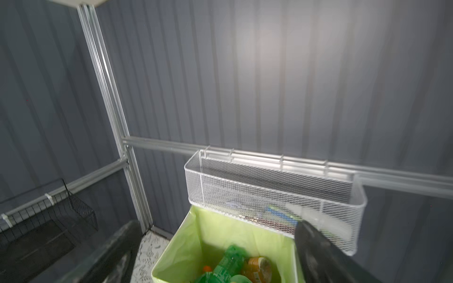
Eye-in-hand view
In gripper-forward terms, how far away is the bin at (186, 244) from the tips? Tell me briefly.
Around 21.0 centimeters forward.
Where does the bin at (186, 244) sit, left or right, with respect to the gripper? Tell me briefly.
My answer: left.
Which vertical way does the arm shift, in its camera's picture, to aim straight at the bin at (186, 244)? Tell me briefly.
Down from the camera's view.
